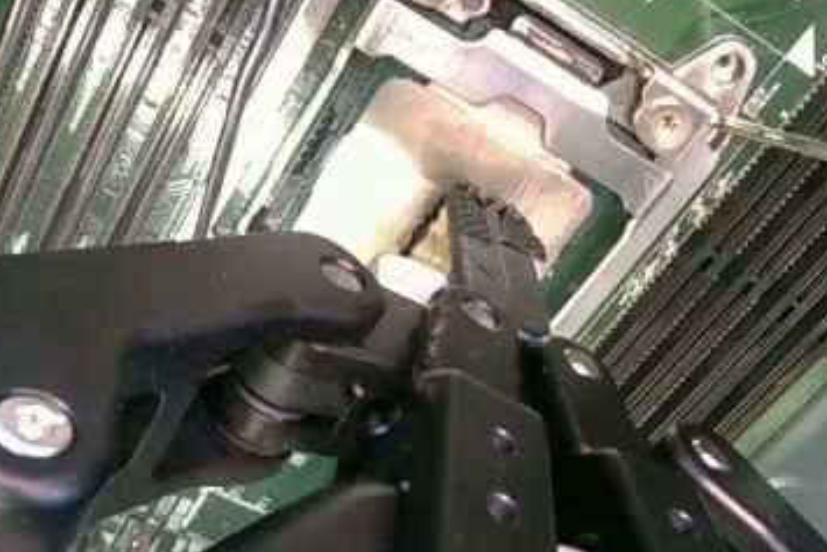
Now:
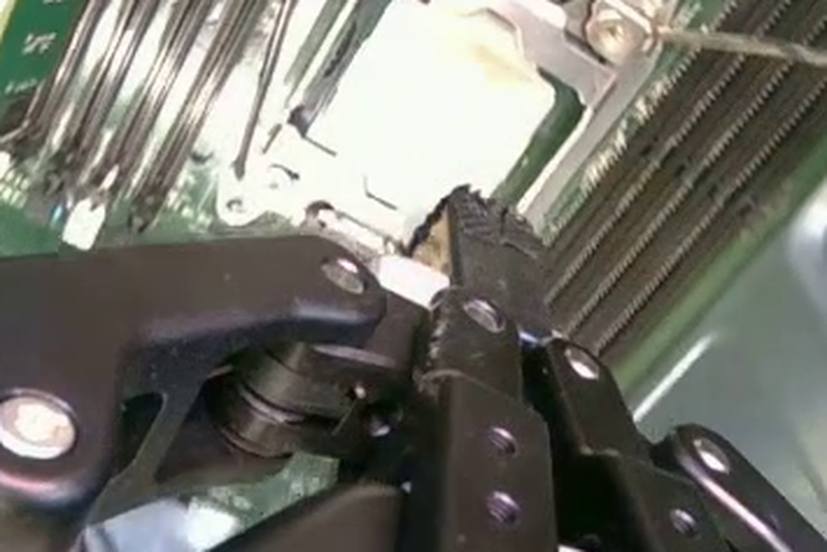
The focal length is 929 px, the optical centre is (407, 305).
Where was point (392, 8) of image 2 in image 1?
[382, 92]
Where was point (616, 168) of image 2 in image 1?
[664, 282]
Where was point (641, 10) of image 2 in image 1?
[705, 93]
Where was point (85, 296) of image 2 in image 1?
on the gripper
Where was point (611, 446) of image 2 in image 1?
on the gripper
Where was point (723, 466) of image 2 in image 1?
on the gripper
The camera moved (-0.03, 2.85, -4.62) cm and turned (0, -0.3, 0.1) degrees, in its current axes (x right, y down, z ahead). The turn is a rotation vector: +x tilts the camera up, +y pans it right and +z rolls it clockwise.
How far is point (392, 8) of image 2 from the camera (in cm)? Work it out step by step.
Same point in image 1: (382, 92)
Lens distortion: small
Without the rotation = (382, 92) rotated by (0, 0.3, -0.1) degrees = (386, 92)
Disparity in y = 92 - 8 = 84 px
Pixels from centre = 92 - 305 = -213 px
Depth = (focal length * move down - pixels from centre * move ahead) / disparity = (929 * 2.85 - (-213) * (-4.62)) / 84 = (2647.65 - 984.06) / 84 = 1663.59 / 84 = 19.8 cm
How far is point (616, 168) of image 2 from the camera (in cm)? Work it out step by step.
Same point in image 1: (664, 282)
Lens distortion: small
Without the rotation = (664, 282) rotated by (0, 0.3, -0.1) degrees = (669, 282)
Disparity in y = 282 - 168 = 114 px
Pixels from centre = 282 - 305 = -23 px
Depth = (focal length * move down - pixels from centre * move ahead) / disparity = (929 * 2.85 - (-23) * (-4.62)) / 114 = (2647.65 - 106.26) / 114 = 2541.39 / 114 = 22.3 cm
